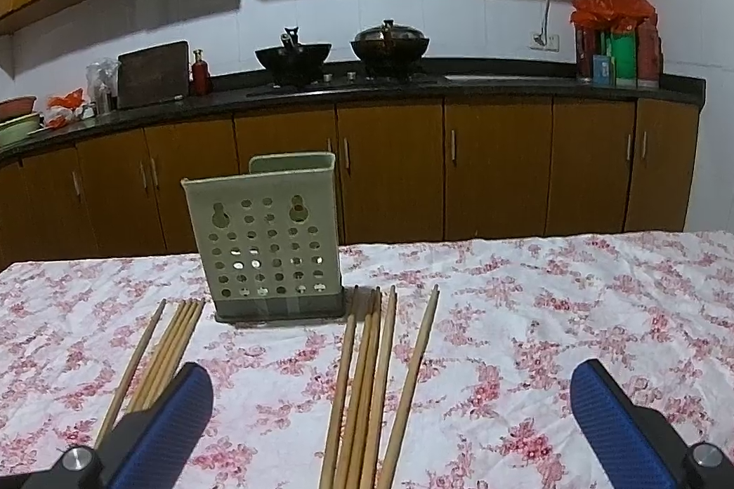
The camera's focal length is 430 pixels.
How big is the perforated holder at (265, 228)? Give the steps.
Actual size ≈ 15.8 cm
Opposite edges: (258, 156), (267, 319)
Size in pixels = √((267 - 258)² + (319 - 156)²) = 163 px
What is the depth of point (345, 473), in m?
0.238
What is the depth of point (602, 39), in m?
1.758
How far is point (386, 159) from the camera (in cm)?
154.4
